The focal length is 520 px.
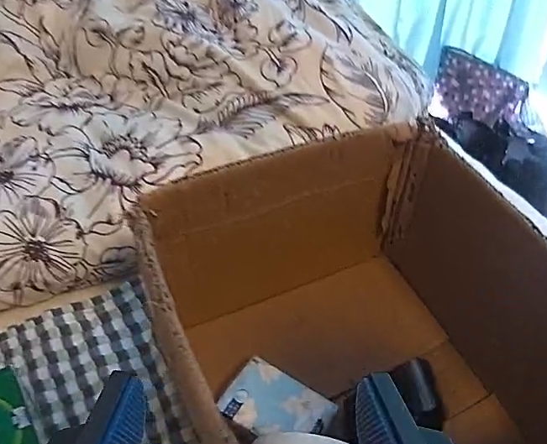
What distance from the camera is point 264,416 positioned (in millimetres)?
333

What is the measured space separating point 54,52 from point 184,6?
0.506 ft

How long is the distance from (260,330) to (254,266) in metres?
0.056

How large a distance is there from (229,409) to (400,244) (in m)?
0.205

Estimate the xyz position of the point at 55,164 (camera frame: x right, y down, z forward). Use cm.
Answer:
(-19.2, -5.3, 43.0)

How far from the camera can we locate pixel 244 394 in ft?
1.126

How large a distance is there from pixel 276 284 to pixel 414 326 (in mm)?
121

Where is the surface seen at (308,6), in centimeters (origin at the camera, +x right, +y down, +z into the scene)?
(4.4, -25.6, 57.8)

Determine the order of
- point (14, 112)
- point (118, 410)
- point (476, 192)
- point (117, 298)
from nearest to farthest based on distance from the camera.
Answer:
point (118, 410), point (476, 192), point (117, 298), point (14, 112)

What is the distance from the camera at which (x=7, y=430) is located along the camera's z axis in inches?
10.33

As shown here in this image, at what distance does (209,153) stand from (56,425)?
0.262 meters

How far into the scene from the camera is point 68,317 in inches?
15.90

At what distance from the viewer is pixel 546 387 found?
314 mm

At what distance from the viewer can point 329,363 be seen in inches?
15.27

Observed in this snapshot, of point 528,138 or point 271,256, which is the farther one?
point 528,138

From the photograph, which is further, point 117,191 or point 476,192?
point 117,191

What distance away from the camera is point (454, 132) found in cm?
167.1

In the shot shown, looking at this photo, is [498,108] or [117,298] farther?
[498,108]

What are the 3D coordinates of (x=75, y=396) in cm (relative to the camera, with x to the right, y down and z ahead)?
(-15.2, 13.3, 36.2)

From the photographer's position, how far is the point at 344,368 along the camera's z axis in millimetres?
386

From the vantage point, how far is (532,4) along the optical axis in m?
1.749

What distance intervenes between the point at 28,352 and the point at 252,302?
0.626 ft

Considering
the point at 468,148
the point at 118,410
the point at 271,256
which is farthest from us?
the point at 468,148
